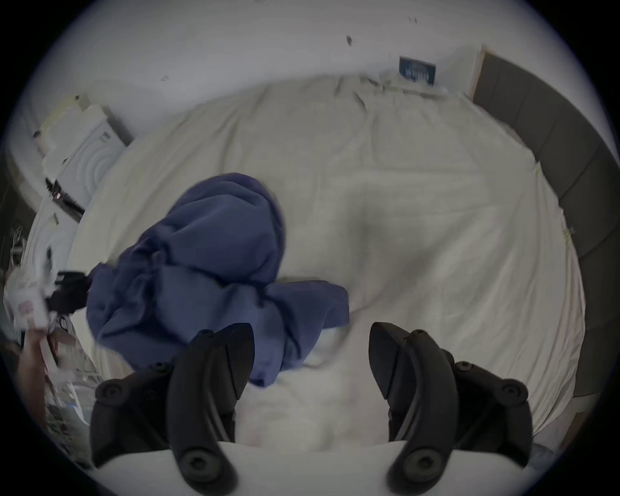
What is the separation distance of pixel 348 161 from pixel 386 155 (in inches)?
2.48

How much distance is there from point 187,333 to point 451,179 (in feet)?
1.274

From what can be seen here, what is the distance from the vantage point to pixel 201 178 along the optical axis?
27.2 cm

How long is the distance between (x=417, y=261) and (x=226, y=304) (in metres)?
0.198

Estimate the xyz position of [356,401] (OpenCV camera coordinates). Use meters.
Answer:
(0.046, 0.150, 0.135)

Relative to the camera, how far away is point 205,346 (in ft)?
0.221

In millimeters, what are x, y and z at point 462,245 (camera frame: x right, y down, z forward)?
(190, -4, 177)

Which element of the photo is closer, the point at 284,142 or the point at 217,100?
the point at 284,142

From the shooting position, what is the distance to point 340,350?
158mm

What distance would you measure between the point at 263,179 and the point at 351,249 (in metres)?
0.162

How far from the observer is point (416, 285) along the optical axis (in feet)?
0.563

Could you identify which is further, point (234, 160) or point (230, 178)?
point (234, 160)

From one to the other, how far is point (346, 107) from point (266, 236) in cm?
35.5

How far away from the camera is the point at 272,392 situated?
0.488 feet

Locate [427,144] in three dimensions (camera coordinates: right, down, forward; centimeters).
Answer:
(21.2, -18.7, 25.2)

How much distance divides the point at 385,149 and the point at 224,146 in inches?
11.84

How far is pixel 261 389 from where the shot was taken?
151mm

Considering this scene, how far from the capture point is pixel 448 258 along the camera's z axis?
0.176 meters

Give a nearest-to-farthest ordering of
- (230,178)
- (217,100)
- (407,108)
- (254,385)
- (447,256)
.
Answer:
1. (254,385)
2. (447,256)
3. (230,178)
4. (407,108)
5. (217,100)

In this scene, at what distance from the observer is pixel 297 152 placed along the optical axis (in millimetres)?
270

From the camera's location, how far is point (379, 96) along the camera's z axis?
13.57 inches

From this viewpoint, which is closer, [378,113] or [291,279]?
[291,279]

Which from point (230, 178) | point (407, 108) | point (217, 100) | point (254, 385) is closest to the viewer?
point (254, 385)
